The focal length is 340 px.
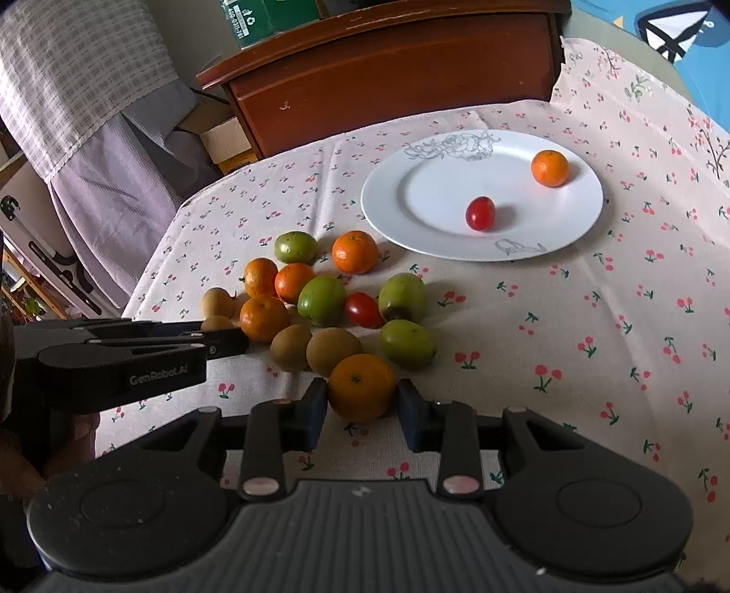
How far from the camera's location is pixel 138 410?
21.5cm

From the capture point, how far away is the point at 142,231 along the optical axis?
1.837ft

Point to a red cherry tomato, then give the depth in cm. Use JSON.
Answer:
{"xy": [480, 213], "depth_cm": 21.6}

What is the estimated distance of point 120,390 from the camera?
0.368ft

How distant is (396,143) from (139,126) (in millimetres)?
462

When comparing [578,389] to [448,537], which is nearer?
[448,537]

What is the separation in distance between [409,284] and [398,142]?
9.87 inches

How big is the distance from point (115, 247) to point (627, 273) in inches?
30.39

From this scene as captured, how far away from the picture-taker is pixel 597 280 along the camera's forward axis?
17.4 centimetres

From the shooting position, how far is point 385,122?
40.2 centimetres

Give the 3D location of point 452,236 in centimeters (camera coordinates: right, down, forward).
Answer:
(6.3, -4.9, 22.6)

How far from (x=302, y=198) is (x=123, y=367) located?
0.270 m

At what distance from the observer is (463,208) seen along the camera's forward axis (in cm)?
24.9

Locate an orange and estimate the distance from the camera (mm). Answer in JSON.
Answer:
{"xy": [362, 387], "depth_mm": 136}

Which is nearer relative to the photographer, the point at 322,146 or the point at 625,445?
the point at 625,445

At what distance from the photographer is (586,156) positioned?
10.27 inches

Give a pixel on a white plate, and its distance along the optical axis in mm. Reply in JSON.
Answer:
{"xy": [429, 201], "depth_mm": 267}

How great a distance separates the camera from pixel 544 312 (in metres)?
0.173

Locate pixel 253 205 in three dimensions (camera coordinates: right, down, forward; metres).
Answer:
(-0.124, -0.117, 0.369)

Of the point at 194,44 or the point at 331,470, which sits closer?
the point at 331,470
